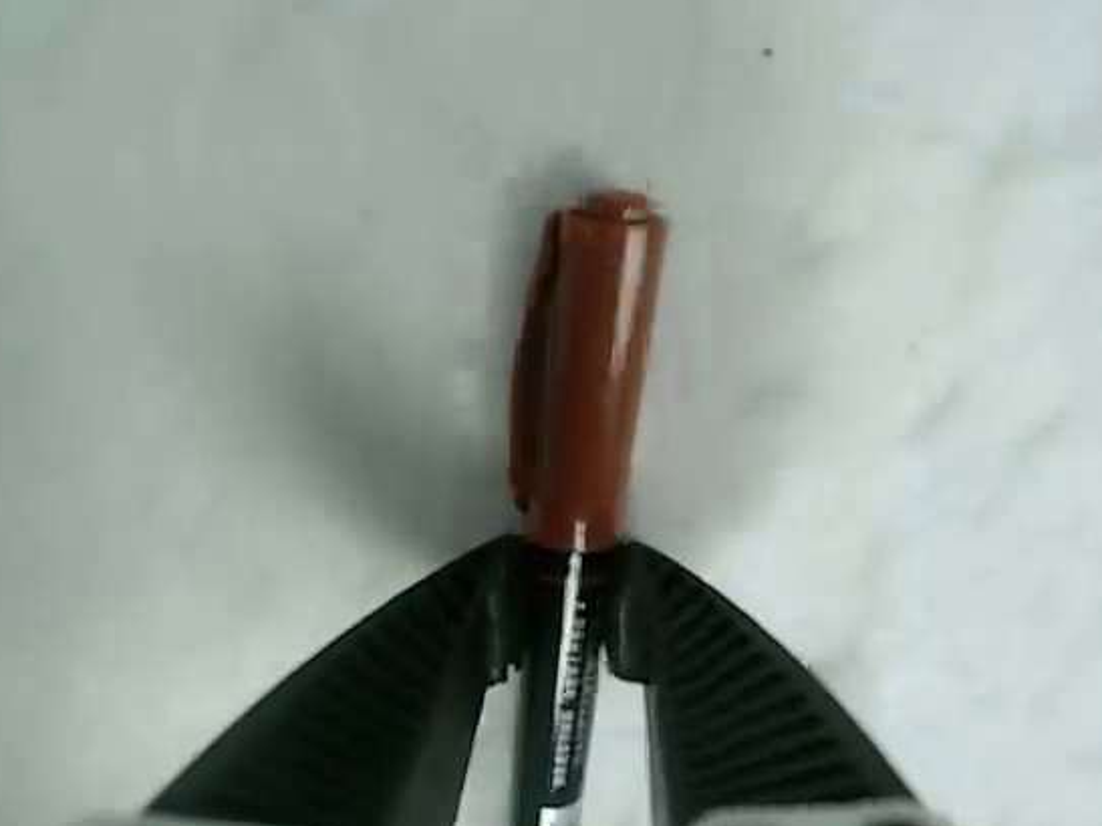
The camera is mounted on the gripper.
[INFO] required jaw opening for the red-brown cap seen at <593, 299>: 1.6 centimetres
